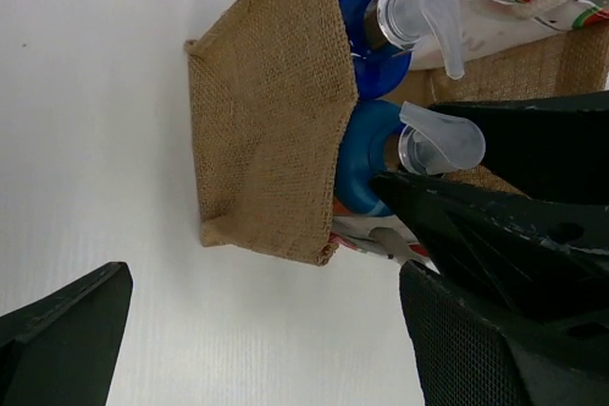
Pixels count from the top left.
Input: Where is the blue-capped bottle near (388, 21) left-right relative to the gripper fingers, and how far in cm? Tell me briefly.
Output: Probably 5.2cm to the right.
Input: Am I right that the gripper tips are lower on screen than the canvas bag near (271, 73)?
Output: Yes.
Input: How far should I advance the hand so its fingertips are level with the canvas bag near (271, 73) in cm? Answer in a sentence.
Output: I'd say 13.2cm.
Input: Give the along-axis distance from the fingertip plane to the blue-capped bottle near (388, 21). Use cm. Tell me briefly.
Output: 10.4cm forward.
